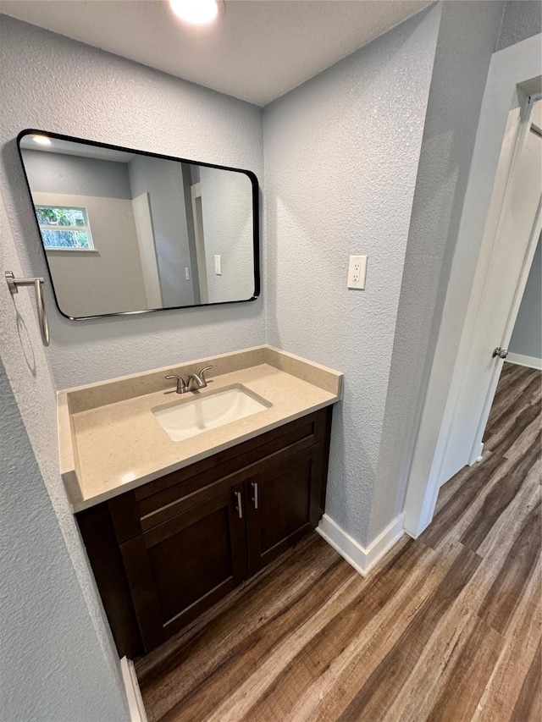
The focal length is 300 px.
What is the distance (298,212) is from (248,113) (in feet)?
1.65

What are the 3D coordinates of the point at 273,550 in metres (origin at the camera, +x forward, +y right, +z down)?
(1.40, 0.01, 0.89)

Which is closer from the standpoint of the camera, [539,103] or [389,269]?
[389,269]

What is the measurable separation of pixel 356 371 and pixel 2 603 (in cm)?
116

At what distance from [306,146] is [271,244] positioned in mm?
437

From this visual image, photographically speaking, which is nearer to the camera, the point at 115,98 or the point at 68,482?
the point at 68,482

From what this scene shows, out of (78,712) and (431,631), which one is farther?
(431,631)

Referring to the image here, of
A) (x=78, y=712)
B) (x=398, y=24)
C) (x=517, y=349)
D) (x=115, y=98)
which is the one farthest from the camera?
(x=517, y=349)

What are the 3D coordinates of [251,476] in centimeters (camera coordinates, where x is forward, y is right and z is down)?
(117, -7, 45)

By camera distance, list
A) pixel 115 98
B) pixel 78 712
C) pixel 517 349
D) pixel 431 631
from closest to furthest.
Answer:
pixel 78 712 → pixel 115 98 → pixel 431 631 → pixel 517 349

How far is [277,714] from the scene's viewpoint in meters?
1.02

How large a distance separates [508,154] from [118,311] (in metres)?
1.66

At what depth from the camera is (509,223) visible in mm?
1422

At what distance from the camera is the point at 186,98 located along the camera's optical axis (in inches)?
46.1

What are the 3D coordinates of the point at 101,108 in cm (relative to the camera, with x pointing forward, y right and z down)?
(103, -58, -87)

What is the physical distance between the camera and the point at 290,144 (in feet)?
4.20

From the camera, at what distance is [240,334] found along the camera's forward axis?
1612 millimetres

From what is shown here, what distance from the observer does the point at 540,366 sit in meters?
3.68

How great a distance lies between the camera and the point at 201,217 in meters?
1.38

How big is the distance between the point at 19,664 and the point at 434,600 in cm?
153

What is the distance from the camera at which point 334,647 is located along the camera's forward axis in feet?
3.90

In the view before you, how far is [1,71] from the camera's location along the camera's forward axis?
87cm

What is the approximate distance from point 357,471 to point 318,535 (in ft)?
1.80
